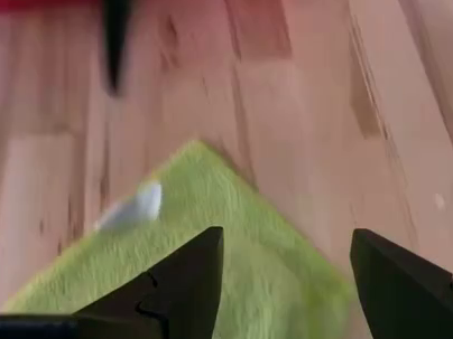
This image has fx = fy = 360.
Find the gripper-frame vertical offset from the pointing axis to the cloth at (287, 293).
Down 0.062 meters.

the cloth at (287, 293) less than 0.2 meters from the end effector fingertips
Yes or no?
Yes.

